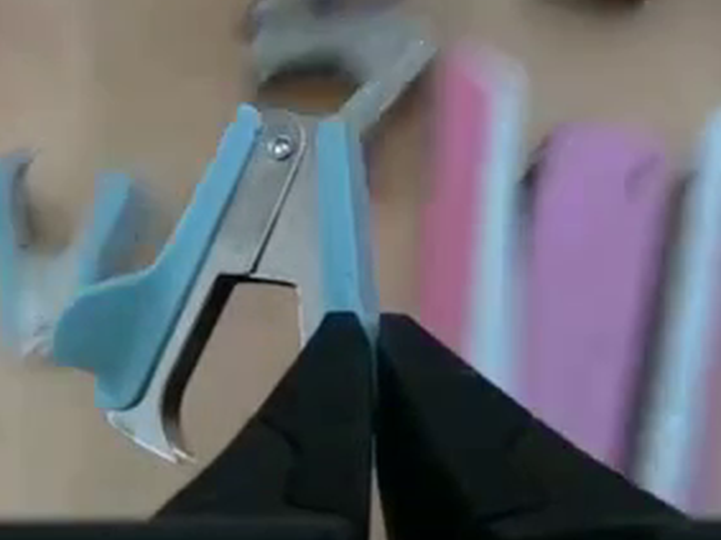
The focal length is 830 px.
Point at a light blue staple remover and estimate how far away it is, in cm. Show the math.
Position in the image: (273, 227)
Edge pixels: (123, 429), (360, 159)
Size in the image = √((360 - 123)² + (429 - 159)²) = 359 px
Physical size ≈ 5.7 cm
Distance = focal length × physical size / size in the image = 830 × 5.7 / 359 = 13.2 cm
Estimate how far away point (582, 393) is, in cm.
17.9
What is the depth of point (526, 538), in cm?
5.5
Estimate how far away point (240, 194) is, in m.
0.131
